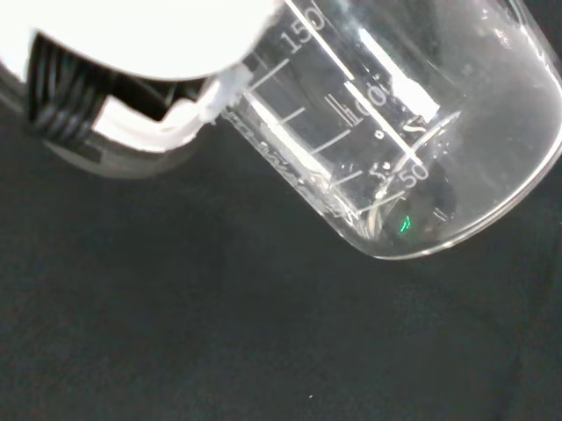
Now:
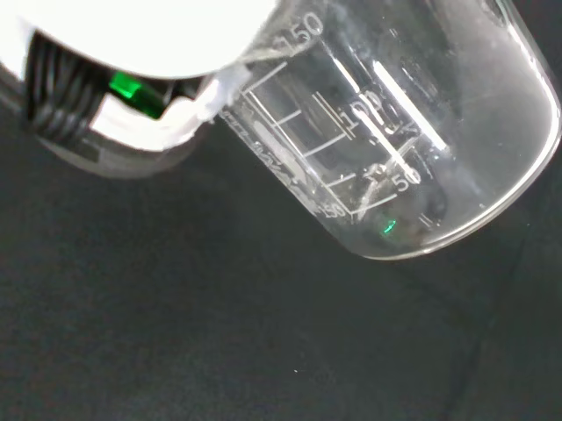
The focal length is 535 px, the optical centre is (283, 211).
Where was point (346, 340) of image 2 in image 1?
[364, 359]
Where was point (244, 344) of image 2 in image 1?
[251, 368]
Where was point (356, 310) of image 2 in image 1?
[373, 325]
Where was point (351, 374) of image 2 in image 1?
[373, 396]
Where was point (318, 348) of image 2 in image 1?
[333, 369]
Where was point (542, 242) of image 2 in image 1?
out of view
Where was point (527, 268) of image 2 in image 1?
out of view
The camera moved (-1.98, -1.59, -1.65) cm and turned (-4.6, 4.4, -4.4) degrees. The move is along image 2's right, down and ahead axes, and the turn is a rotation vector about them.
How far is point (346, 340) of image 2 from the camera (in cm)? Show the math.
Same point in image 1: (364, 359)
Lens distortion: small
Without the rotation = (364, 359) rotated by (4.6, -4.4, 4.4) degrees = (312, 317)
Disparity in x = 312 − 346 = -34 px
Pixels from centre = 312 − 283 = 29 px
Depth = (focal length × move right − pixels from centre × move ahead) / disparity = (535 × (-1.98) − 29 × (-1.65)) / (-34) = (-1059.3 − (-47.85)) / (-34) = -1011.45 / (-34) = 29.7 cm
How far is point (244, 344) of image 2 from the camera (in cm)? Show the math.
Same point in image 1: (251, 368)
Lens distortion: small
Without the rotation = (251, 368) rotated by (4.6, -4.4, 4.4) degrees = (200, 319)
Disparity in x = 200 − 244 = -44 px
Pixels from centre = 200 − 283 = -83 px
Depth = (focal length × move right − pixels from centre × move ahead) / disparity = (535 × (-1.98) − (-83) × (-1.65)) / (-44) = (-1059.3 − 136.95) / (-44) = -1196.25 / (-44) = 27.2 cm
